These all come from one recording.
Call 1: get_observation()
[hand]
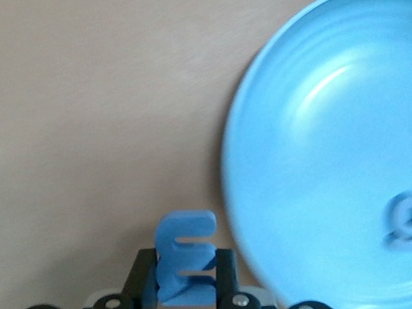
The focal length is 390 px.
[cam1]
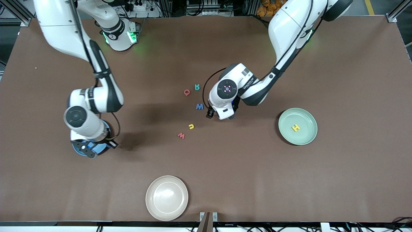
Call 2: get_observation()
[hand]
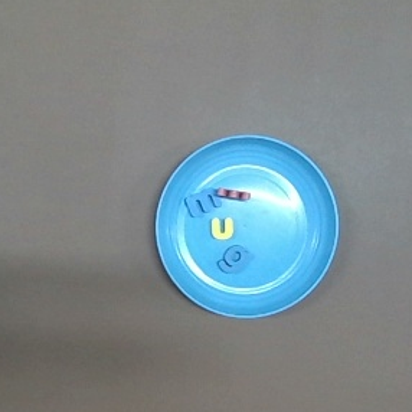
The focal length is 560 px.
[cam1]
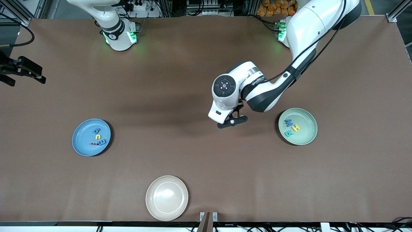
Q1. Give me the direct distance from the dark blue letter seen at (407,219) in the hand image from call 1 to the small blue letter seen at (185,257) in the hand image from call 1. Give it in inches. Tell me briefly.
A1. 5.8 in

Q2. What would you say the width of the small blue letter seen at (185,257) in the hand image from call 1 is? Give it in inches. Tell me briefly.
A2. 0.9 in, roughly.

